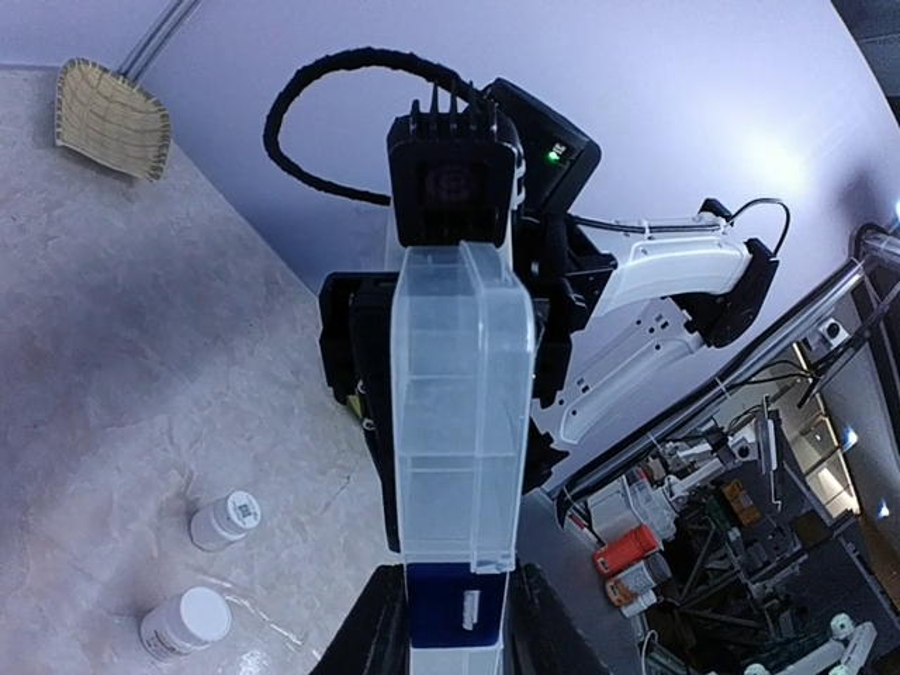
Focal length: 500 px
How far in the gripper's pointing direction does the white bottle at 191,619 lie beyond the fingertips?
4.9 cm
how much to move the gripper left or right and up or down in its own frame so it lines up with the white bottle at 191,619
12.5 cm to the left, 11.7 cm down
